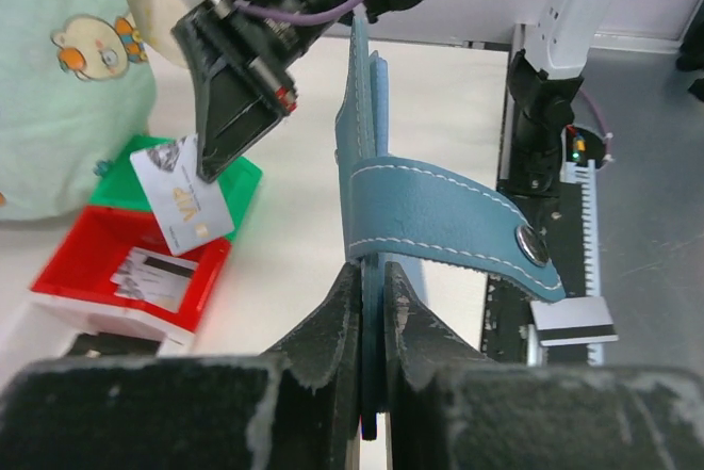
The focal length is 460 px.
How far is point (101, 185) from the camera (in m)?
0.58
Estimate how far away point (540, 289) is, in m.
0.09
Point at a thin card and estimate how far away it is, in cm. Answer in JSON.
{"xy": [185, 200], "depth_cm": 36.5}
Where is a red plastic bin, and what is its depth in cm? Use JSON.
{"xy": [111, 229], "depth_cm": 58.7}
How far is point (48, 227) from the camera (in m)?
0.65
